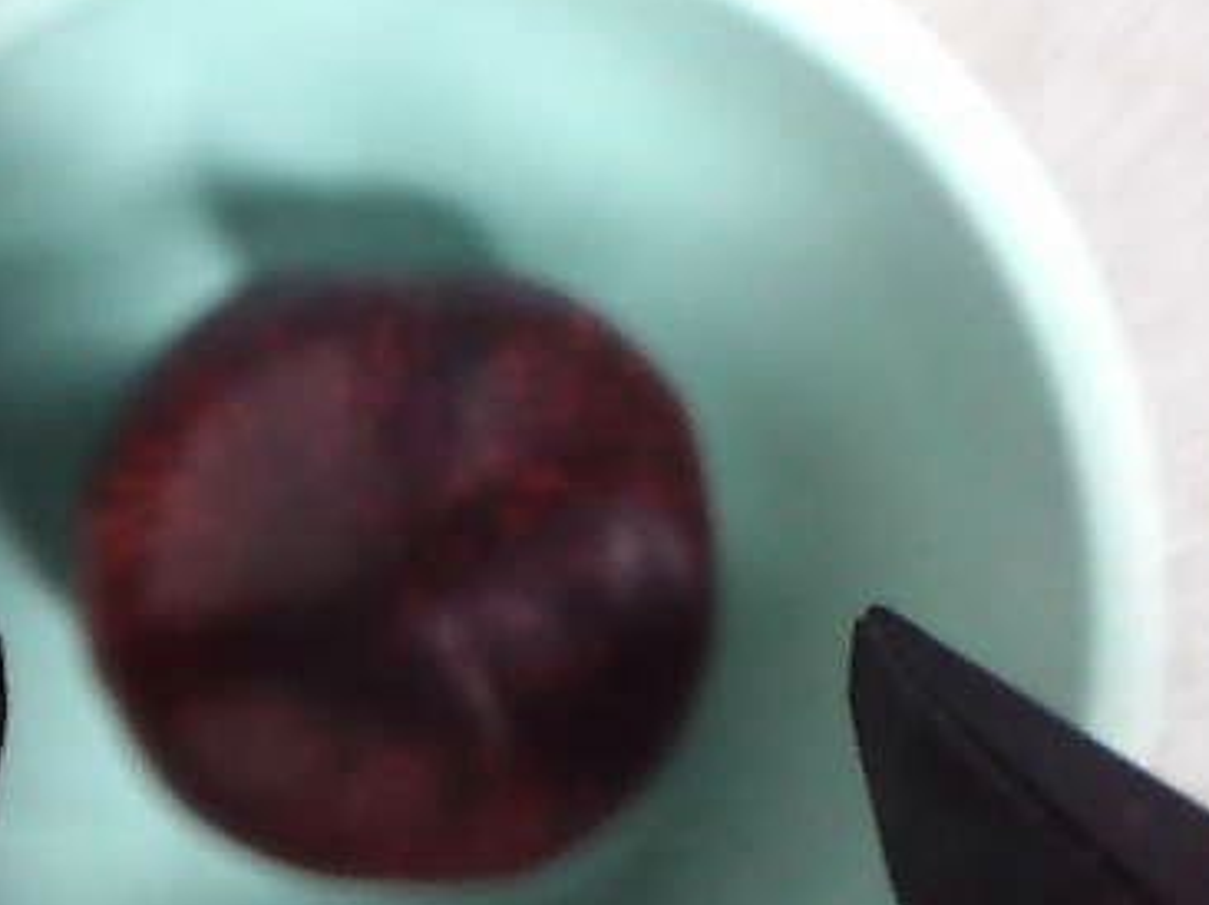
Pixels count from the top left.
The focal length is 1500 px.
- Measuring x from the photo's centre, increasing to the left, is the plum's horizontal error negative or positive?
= positive
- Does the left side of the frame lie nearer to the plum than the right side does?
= yes
